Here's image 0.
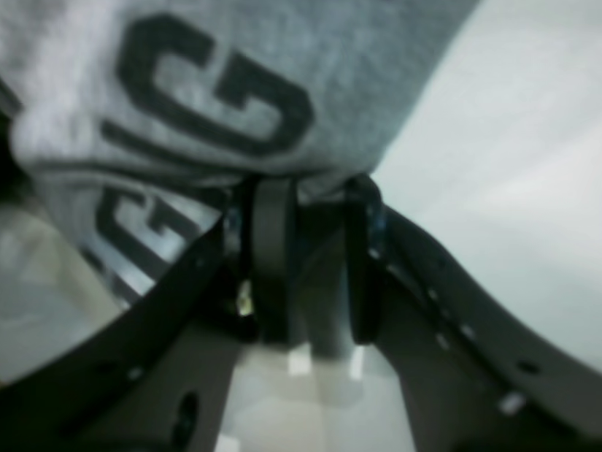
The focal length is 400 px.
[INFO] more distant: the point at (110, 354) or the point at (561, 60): the point at (561, 60)
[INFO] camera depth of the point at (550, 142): 111 millimeters
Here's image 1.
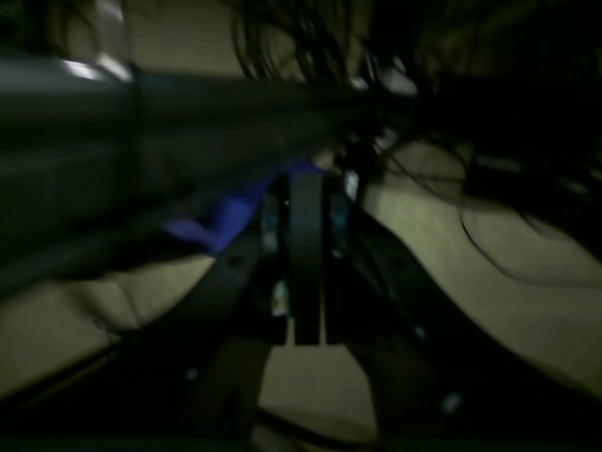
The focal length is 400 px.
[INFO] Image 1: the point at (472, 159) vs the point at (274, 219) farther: the point at (472, 159)
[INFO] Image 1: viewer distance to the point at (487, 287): 896 millimeters
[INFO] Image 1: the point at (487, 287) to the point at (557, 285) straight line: 147 millimeters
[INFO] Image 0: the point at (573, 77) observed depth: 107 millimeters
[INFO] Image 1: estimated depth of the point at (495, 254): 870 millimeters
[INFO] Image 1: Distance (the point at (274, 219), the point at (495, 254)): 900 millimeters
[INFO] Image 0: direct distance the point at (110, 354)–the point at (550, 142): 121 millimeters
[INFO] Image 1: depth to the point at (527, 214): 796 millimeters
